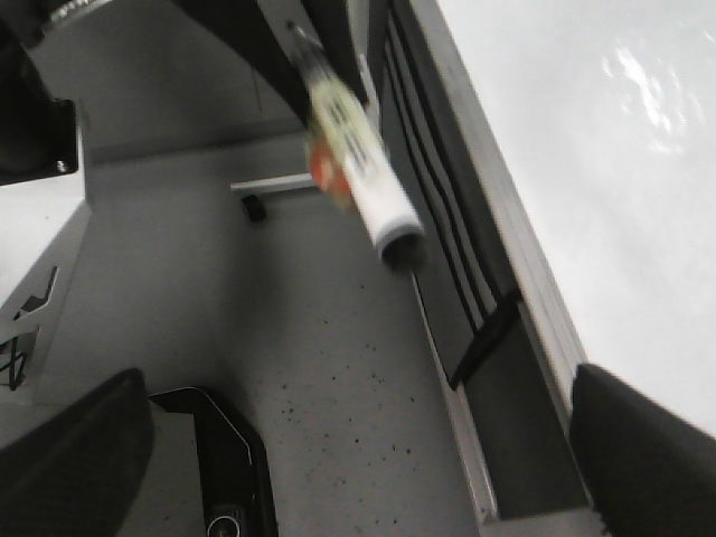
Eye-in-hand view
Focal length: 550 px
Question: Of point [350, 421] and point [219, 147], is the latter farther from the camera?
Answer: yes

Question: What's the distance to point [10, 109] from the camera position, in millimetres? Digits only.
Answer: 395

Question: Q: distance between point [350, 421] and point [10, 109], in millimetres? Digits only.
Answer: 831

Question: How far is it from point [322, 476] over to point [451, 272], in millimetres? Digits only.
Answer: 620

Question: Distance of point [251, 222] from the lens, in millimetres? Digits only.
Answer: 1278

